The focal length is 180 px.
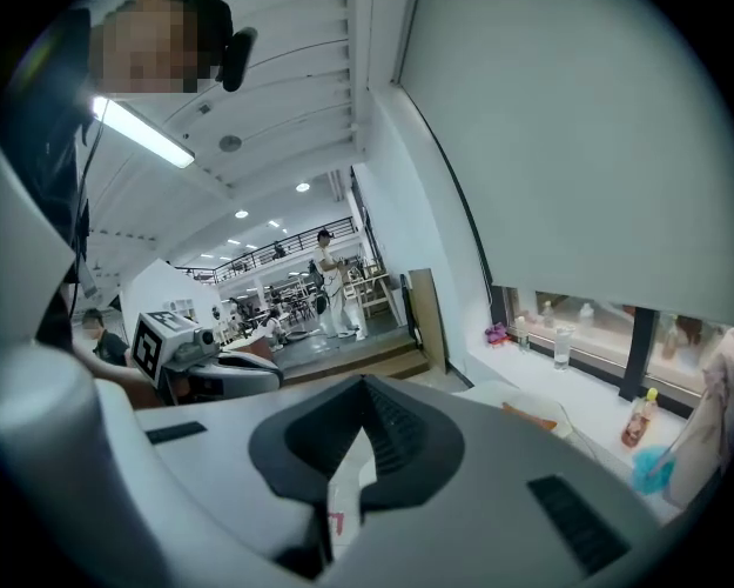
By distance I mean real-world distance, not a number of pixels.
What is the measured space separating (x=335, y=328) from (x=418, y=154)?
8.780ft

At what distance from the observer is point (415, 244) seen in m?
1.651

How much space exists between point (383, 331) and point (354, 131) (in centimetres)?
288.3

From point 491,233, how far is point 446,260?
341 millimetres

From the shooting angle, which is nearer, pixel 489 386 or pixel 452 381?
pixel 489 386

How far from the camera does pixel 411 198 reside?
1.340m

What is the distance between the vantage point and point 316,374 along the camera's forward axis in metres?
2.095

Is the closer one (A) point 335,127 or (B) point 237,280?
(A) point 335,127

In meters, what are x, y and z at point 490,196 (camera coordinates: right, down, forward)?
(0.721, -0.562, 0.831)

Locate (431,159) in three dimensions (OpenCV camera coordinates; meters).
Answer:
(0.475, -0.984, 1.065)

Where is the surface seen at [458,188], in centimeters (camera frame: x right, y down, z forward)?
(65.8, -75.1, 107.2)

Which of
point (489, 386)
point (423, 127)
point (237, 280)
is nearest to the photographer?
point (489, 386)

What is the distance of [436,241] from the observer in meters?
1.201

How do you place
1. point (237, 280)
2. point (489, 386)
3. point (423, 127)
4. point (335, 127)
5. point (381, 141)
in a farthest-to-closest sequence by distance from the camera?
point (237, 280), point (335, 127), point (381, 141), point (423, 127), point (489, 386)

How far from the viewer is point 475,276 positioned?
1.145 m

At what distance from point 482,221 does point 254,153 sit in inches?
107.75

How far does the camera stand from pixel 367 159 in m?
2.184

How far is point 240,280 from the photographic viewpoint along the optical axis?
3.667 metres

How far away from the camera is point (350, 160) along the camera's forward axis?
2.274 meters

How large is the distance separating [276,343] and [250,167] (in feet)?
10.330

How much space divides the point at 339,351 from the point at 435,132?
8.881ft

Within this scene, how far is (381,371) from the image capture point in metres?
1.965
